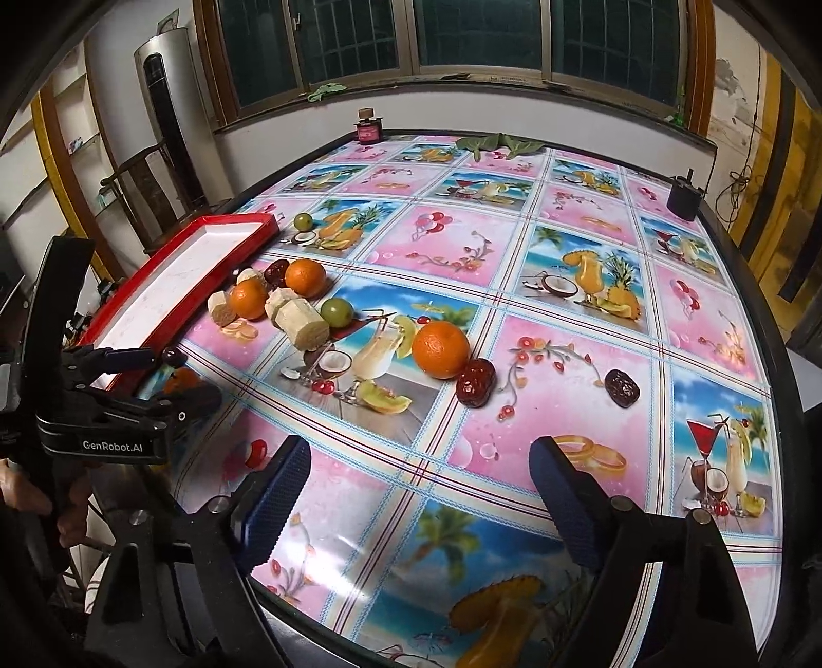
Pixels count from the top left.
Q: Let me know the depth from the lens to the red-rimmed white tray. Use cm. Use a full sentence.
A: Looking through the camera, the red-rimmed white tray is about 31.4 centimeters away.
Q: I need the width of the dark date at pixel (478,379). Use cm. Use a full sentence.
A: Edge to edge, the dark date at pixel (478,379) spans 2.3 centimeters.
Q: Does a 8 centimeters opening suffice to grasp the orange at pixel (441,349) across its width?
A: yes
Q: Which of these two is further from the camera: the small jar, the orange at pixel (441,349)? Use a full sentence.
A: Checking the small jar against the orange at pixel (441,349), the farther from the camera turns out to be the small jar.
